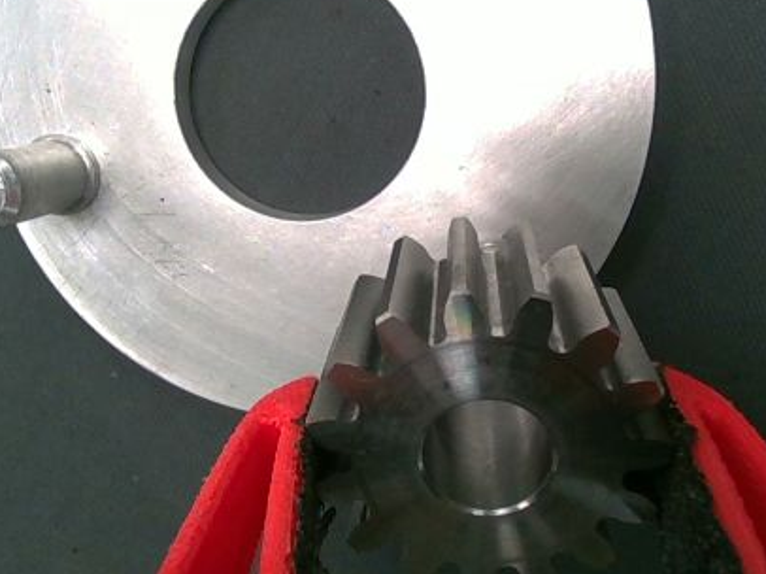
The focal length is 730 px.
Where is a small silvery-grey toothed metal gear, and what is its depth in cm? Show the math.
Location: (489, 393)
Edge pixels: (328, 355), (653, 467)
Size in pixels = √((653 - 328)² + (467 - 355)²) = 344 px
Actual size ≈ 3.8 cm
Depth = focal length · actual size / size in pixels = 730 · 3.8 / 344 = 8.1 cm
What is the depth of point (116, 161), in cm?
14.5
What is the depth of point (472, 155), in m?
0.14
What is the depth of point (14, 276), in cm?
16.0
